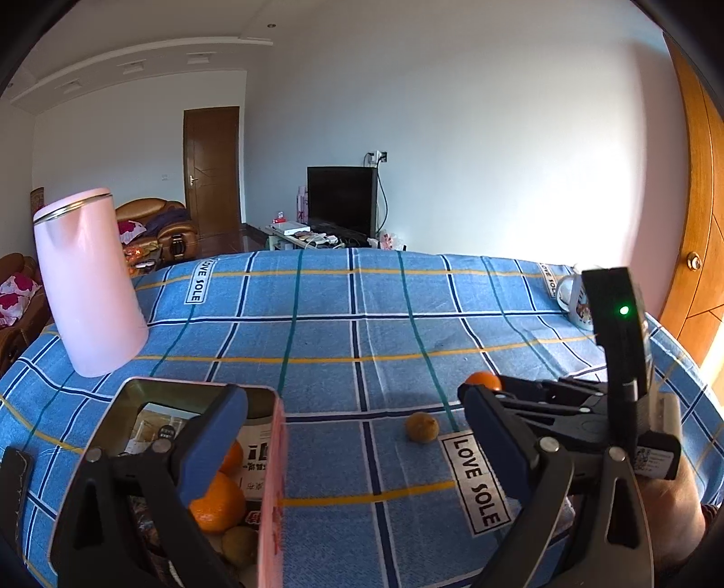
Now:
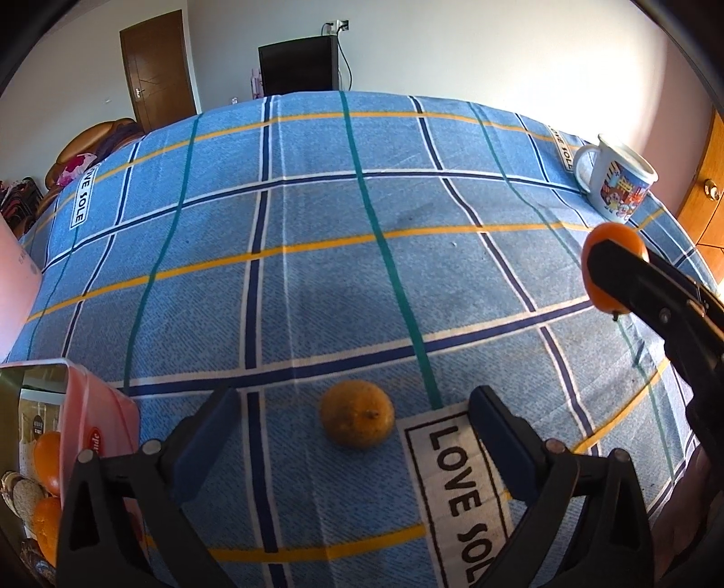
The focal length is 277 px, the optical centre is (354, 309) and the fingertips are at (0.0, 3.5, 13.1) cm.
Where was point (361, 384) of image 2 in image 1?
[425, 414]
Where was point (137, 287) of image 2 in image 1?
[274, 364]
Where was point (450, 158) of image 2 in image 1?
[466, 303]
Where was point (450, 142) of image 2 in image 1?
[467, 292]
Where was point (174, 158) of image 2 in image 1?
[286, 281]
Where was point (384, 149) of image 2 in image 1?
[426, 299]
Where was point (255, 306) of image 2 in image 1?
[362, 384]
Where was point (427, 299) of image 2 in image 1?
[451, 386]
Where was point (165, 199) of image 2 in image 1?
[280, 310]
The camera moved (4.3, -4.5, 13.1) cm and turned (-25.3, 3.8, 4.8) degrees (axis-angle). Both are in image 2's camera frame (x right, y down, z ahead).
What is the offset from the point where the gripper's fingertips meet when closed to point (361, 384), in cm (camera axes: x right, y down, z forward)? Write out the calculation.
Same point in image 1: (425, 414)
Lens distortion: too large to triangulate
Depth by eye: about 9.6 cm
Right of the camera = (x - centre x) * depth / focal length = (361 - 354) * 9.6 / 277 = 0.2 cm
Down from the camera = (y - centre y) * depth / focal length = (384 - 309) * 9.6 / 277 = 2.6 cm
From the fingertips = (right, down, depth) - fingertips = (0.2, 2.6, 9.6) - (0.0, 3.5, 13.1) = (0.2, -0.9, -3.5) cm
Would the fingertips close on that exact spot? maybe
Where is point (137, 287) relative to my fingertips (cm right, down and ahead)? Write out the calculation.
Same point in image 1: (274, 364)
Lens distortion: too large to triangulate
Depth by eye: about 14.5 cm
Right of the camera: about -14.7 cm
Down from the camera: about -1.5 cm
From the fingertips = (right, down, depth) - fingertips = (-14.7, -1.5, 14.5) - (0.0, 3.5, 13.1) = (-14.7, -5.0, 1.4) cm
Would the fingertips close on that exact spot? no
